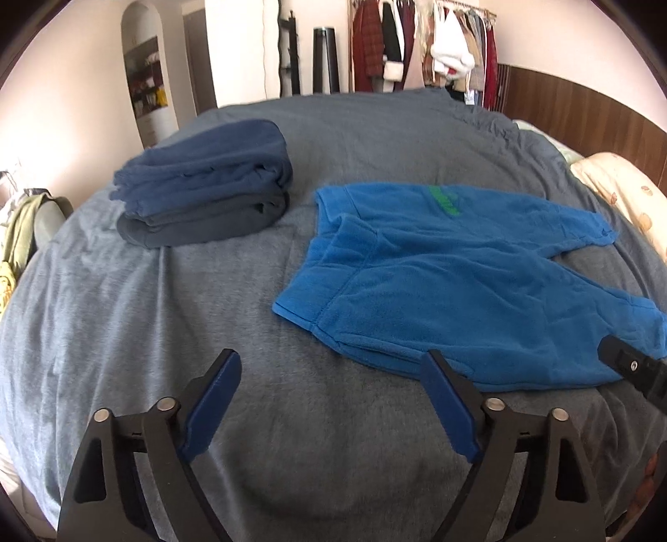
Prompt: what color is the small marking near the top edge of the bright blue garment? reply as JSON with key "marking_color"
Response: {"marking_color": "green"}

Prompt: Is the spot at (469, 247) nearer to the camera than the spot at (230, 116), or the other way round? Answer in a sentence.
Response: When the spot at (230, 116) and the spot at (469, 247) are compared by distance to the camera, the closer is the spot at (469, 247).

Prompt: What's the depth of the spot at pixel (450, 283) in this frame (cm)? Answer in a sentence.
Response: The depth of the spot at pixel (450, 283) is 19.5 centimeters.

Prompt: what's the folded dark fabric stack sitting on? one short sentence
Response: The folded stack is on the bed, on top of the grey cover.

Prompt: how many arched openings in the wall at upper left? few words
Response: One arched opening

